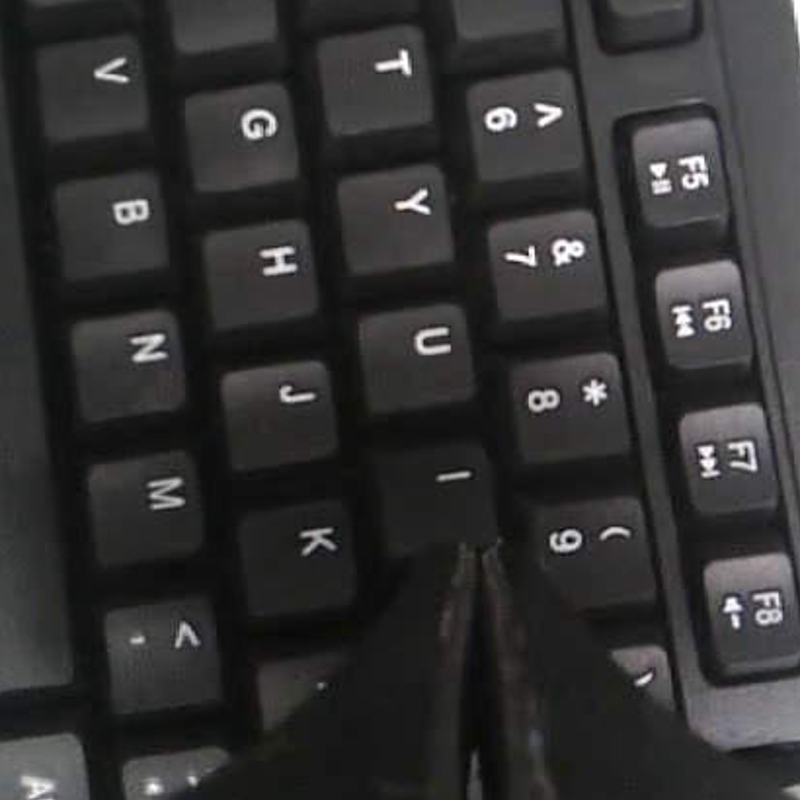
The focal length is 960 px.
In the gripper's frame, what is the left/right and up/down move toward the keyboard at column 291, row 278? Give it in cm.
2.4 cm left, then 4.3 cm up
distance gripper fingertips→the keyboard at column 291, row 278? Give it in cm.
5.6 cm
